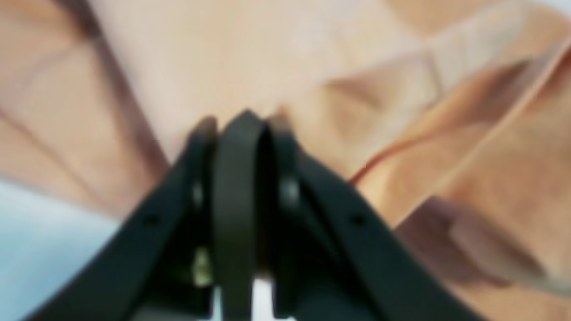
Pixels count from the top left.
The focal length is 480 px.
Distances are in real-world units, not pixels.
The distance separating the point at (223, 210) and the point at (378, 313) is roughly 37 millimetres.
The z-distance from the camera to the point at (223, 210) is 90 millimetres.
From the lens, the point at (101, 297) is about 64 millimetres away.
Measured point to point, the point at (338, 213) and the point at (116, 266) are 39 millimetres apart.
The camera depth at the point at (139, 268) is 71 millimetres.
